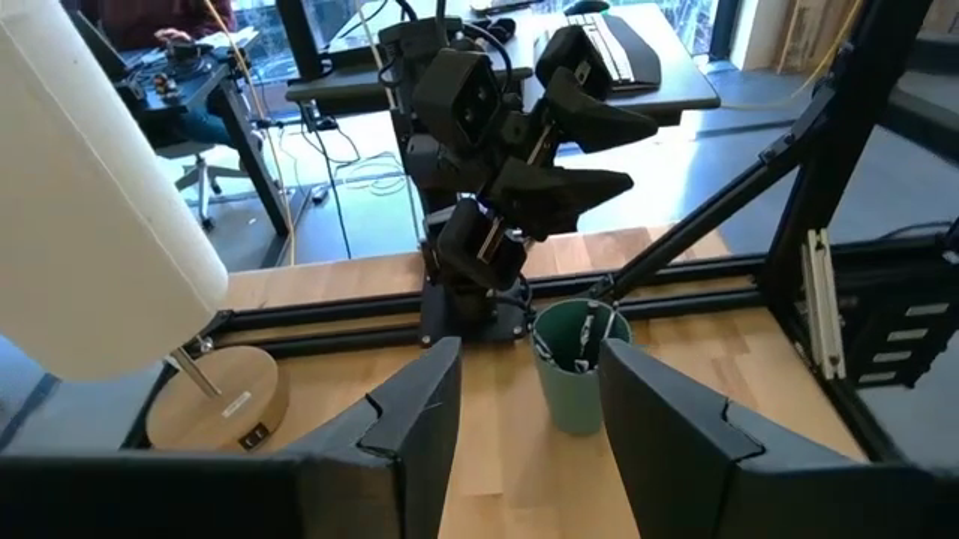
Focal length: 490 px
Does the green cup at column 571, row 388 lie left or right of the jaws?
Right
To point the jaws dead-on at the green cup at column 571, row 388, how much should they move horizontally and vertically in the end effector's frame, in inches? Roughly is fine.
2 inches to the right, 7 inches down
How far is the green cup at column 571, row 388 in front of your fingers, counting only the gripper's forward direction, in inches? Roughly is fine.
10 inches
